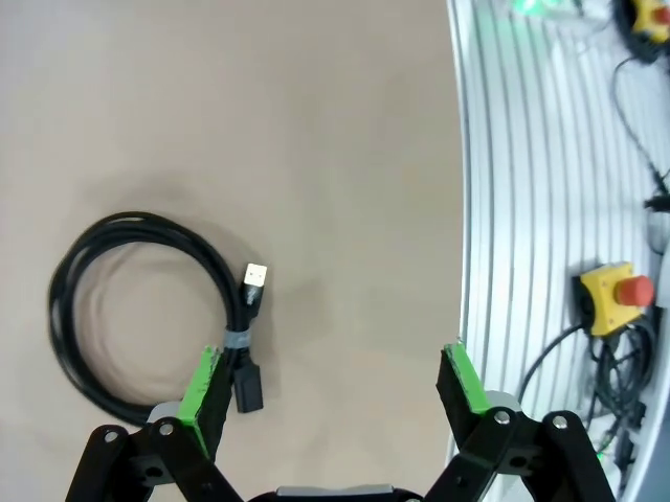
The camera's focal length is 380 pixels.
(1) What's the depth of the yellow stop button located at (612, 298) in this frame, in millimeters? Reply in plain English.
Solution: Looking through the camera, the yellow stop button located at (612, 298) is about 376 millimeters away.
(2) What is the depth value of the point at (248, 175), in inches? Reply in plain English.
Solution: Seen from the camera, the point at (248, 175) lies at a depth of 9.6 inches.
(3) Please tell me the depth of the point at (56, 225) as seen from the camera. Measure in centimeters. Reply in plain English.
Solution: Measured from the camera, the point at (56, 225) is 22.9 centimeters away.
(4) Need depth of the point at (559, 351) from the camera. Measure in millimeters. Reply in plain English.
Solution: The distance from the camera to the point at (559, 351) is 438 millimeters.
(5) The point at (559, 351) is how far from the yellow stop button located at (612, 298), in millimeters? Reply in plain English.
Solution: The yellow stop button located at (612, 298) and the point at (559, 351) sit about 106 millimeters from each other.
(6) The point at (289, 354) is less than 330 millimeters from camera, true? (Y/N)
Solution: Y
